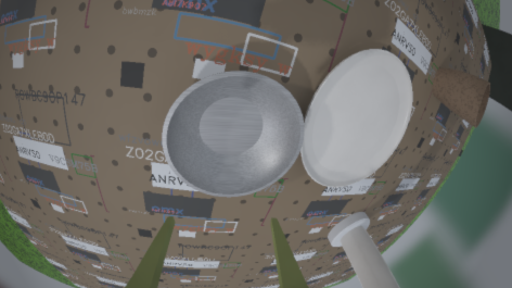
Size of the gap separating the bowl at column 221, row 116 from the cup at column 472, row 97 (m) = 0.242 m
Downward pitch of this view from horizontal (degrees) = 56 degrees
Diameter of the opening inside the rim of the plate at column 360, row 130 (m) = 0.165 m
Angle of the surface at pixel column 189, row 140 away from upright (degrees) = 50 degrees
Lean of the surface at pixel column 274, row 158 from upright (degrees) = 38 degrees
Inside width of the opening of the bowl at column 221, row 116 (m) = 0.099 m
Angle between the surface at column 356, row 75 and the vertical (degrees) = 90 degrees
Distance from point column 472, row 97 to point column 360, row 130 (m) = 0.178 m
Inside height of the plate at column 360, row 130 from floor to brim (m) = 0.010 m
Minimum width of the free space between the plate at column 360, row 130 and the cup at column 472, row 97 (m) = 0.076 m
